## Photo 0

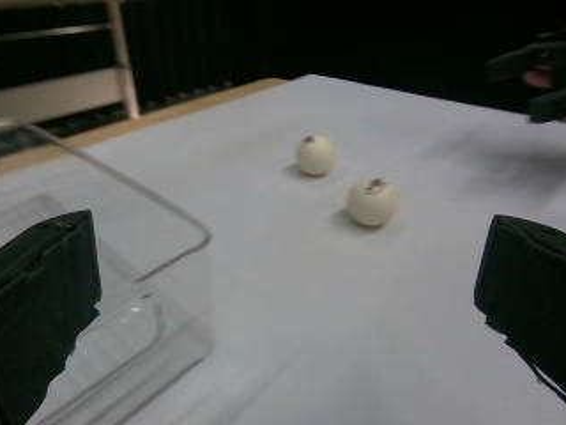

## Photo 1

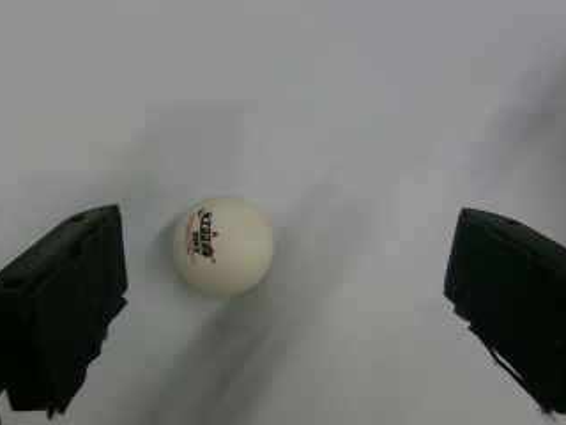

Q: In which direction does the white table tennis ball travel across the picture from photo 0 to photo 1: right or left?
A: Left.
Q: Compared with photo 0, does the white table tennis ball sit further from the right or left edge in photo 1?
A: Right.
